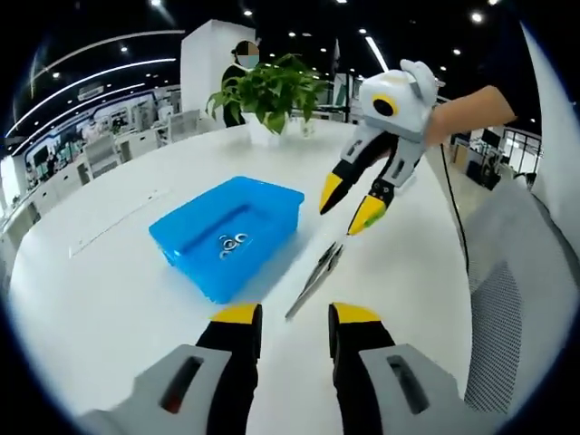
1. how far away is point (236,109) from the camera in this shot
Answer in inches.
21.8 in
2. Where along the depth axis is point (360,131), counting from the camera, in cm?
20.8 cm
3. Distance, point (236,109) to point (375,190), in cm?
57.4 cm
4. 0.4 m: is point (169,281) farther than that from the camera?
Nope
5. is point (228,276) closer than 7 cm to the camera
Nope
